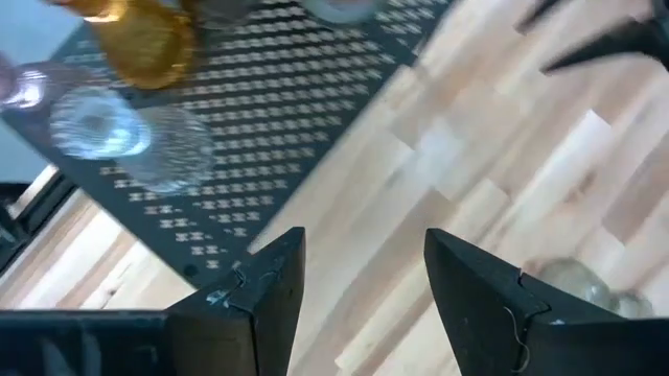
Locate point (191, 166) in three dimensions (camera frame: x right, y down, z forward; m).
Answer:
(-0.112, -0.019, 0.262)

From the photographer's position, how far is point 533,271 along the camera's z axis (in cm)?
39.9

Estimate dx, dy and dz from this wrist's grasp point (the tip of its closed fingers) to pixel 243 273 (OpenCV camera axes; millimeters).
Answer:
(-31, -1, -36)

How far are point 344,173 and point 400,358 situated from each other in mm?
227

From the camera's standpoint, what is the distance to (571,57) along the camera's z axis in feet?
0.946

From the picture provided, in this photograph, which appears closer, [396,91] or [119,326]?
[119,326]

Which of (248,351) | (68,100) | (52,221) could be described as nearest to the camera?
(248,351)

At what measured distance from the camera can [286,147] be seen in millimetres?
262

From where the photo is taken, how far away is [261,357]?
6.4 centimetres

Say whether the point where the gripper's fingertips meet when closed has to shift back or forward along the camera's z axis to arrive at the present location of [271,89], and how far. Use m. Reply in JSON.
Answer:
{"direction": "forward", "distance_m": 0.155}

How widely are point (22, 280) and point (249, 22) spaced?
1.317ft

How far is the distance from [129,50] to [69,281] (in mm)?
310

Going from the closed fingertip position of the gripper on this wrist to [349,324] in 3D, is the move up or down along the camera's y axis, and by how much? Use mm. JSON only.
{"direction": "down", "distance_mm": 137}

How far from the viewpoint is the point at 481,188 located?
0.402 meters

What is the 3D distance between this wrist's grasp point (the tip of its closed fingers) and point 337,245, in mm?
292

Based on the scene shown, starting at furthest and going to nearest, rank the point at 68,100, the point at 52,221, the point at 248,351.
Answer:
the point at 52,221 → the point at 68,100 → the point at 248,351

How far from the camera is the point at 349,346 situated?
39.5 centimetres

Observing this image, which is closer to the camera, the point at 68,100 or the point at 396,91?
the point at 68,100

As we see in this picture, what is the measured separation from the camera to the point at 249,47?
26.6 cm

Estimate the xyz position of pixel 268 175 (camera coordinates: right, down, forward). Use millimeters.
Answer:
(-53, -12, 261)

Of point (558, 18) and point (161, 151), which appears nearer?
point (161, 151)

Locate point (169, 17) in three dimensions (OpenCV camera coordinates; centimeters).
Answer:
(-12.1, -12.6, 24.2)

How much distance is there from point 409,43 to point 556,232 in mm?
297

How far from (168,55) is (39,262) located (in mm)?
323

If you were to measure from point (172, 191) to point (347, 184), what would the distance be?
19.7 centimetres

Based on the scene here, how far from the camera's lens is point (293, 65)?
265mm

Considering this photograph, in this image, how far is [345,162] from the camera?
0.401 metres
